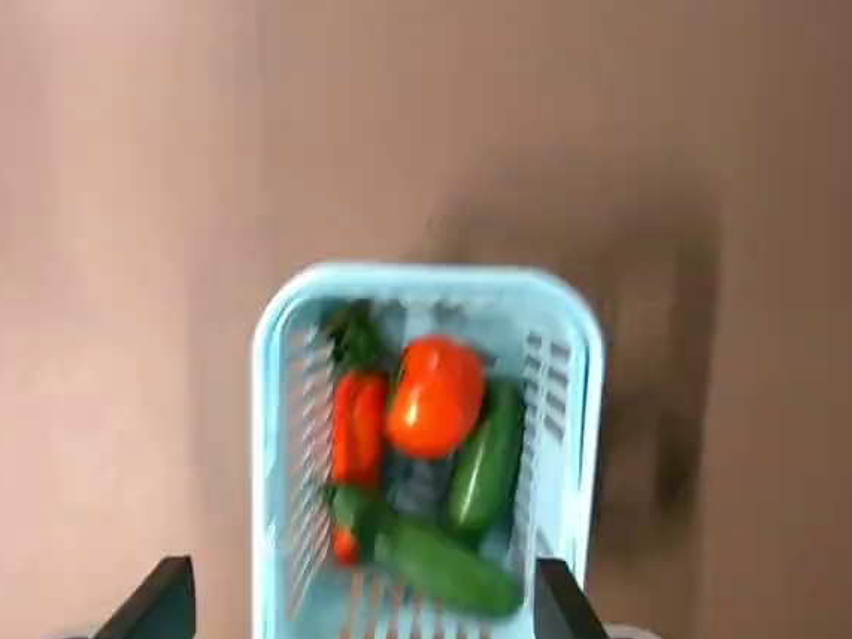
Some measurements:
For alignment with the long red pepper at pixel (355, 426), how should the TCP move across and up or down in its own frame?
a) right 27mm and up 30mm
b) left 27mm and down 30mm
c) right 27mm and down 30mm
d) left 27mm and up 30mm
b
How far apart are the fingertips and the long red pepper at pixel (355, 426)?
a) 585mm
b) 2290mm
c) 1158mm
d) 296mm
d
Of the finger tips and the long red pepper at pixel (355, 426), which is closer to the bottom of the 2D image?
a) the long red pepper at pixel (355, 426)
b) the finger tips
b
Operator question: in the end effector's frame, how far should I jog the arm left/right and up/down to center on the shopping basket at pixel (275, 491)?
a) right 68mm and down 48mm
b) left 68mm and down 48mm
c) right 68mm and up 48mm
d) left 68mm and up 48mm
b
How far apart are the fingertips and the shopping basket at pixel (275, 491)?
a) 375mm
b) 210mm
b
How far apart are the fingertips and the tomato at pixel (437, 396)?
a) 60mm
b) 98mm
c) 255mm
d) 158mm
c
